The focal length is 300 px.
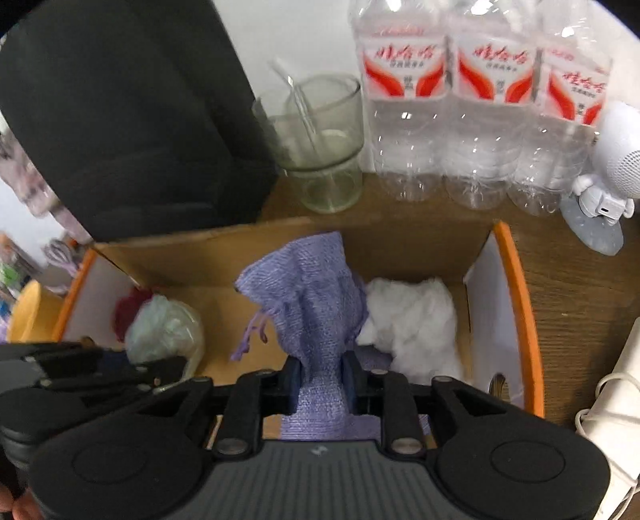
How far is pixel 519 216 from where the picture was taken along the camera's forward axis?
223 millimetres

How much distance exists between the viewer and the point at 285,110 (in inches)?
8.92

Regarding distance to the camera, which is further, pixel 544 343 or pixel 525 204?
pixel 525 204

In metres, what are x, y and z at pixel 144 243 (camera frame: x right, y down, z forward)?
(-0.144, -0.037, 0.211)

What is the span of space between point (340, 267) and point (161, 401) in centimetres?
10.4

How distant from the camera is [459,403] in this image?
0.071m

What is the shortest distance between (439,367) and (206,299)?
193 millimetres

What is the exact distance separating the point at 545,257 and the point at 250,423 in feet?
0.827

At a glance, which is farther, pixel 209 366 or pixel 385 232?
pixel 209 366

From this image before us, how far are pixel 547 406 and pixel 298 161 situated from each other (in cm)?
25.7

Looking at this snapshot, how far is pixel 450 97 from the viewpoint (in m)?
0.154

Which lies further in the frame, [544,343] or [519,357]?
[544,343]

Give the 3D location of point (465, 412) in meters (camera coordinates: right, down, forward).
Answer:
(0.037, 0.032, 0.066)

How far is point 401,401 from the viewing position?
0.077 metres

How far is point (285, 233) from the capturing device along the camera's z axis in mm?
183

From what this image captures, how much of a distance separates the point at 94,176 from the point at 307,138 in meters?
0.211

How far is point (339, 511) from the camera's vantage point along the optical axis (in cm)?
3.9

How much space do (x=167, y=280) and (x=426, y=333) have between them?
0.225 metres

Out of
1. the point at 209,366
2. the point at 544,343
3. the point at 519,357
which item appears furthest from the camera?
the point at 209,366

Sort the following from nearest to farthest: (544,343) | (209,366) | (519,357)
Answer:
(519,357) < (544,343) < (209,366)

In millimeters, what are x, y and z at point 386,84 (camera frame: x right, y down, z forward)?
(43, -133, 157)

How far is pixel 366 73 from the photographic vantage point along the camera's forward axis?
157 mm

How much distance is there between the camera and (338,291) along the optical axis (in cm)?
14.3
